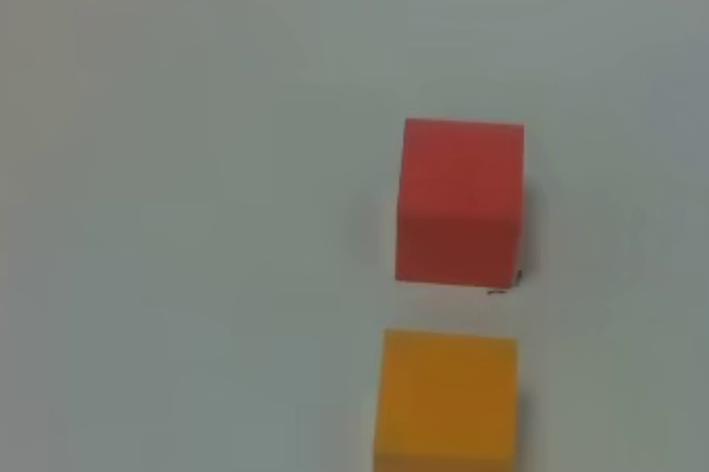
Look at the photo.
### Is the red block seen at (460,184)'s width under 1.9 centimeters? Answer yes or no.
No.

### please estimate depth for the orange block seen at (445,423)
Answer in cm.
I'd say 36.5 centimeters.

